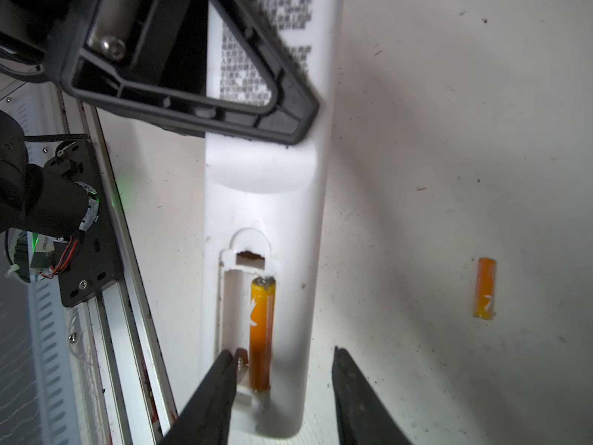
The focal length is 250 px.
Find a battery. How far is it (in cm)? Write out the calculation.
Position in the image: (261, 284)
Edge pixels: (259, 391), (263, 277)
Apparent size = √((263 - 259)² + (391 - 277)²) = 114 px
Real size ≈ 4.2 cm
Distance from the camera = focal length · real size / apparent size = 250 · 4.2 / 114 = 9.2 cm
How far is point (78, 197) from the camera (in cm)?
27.7
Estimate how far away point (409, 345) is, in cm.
19.7
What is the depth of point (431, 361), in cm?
19.1
